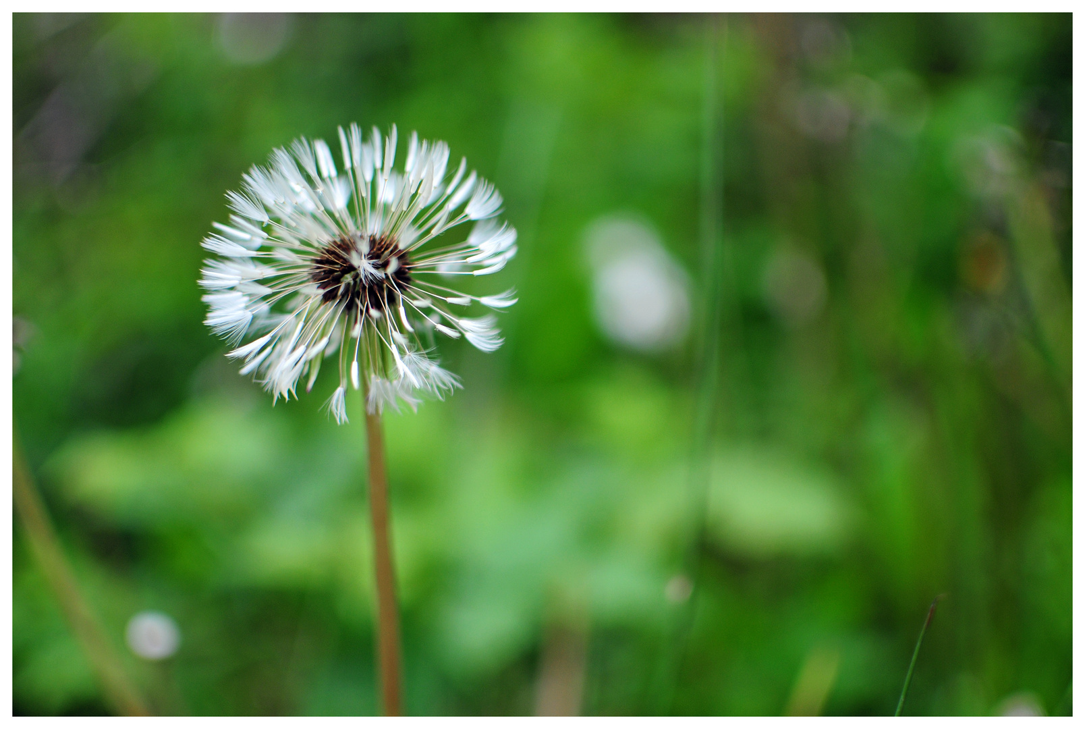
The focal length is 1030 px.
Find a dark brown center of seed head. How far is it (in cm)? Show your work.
Position in the image: (364, 278)
Edges: (310, 273), (409, 273)
Size in pixels = 409 − 310 = 99 px
Real size ≈ 1.3 cm
Depth = focal length × real size ÷ size in pixels = 1030 × 1.3 ÷ 99 = 13.5 cm
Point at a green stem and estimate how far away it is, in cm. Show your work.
Position in the image: (384, 570)
Edges: (365, 391), (391, 713)
Size in pixels = √((391 − 365)² + (713 − 391)²) = 323 px
Real size ≈ 4.2 cm
Depth = focal length × real size ÷ size in pixels = 1030 × 4.2 ÷ 323 = 13.4 cm
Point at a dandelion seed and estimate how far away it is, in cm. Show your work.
Position in the image: (354, 266)
Edges: (208, 305), (514, 229)
Size in pixels = √((514 − 208)² + (305 − 229)²) = 315 px
Real size ≈ 4.1 cm
Depth = focal length × real size ÷ size in pixels = 1030 × 4.1 ÷ 315 = 13.4 cm
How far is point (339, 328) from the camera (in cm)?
13.9
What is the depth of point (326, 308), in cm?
13.4
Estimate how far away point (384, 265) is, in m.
0.13
